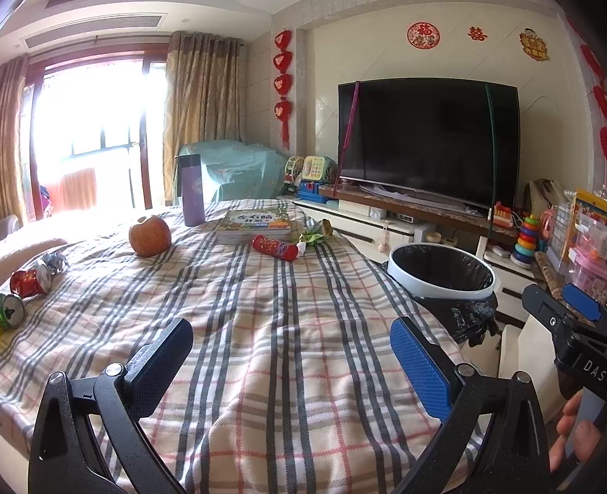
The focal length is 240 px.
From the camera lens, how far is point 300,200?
1849 mm

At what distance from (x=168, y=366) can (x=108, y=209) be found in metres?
4.08

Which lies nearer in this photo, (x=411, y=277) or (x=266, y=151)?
(x=411, y=277)

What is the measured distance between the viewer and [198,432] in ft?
0.43

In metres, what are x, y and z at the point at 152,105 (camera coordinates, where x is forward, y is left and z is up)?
(1.893, 1.584, 1.533)

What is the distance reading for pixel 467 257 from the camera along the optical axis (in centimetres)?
40.6

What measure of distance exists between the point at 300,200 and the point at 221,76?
1.90m

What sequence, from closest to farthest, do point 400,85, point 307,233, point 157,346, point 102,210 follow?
point 157,346, point 307,233, point 400,85, point 102,210

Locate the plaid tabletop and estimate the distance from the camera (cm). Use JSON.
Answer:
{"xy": [262, 306], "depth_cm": 29.6}

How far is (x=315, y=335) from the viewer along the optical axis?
0.25 metres

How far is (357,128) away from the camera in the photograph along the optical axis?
150.5 centimetres

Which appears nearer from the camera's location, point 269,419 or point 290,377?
point 269,419

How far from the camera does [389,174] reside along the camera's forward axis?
4.765 feet

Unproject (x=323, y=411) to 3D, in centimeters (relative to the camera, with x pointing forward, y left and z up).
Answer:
(16.2, -1.8, -13.1)

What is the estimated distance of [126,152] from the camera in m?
2.84

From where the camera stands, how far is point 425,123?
1160 millimetres

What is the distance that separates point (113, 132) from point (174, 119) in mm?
1760

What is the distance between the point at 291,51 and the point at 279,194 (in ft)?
4.67

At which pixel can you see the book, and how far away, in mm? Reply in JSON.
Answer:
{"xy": [256, 224], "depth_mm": 535}
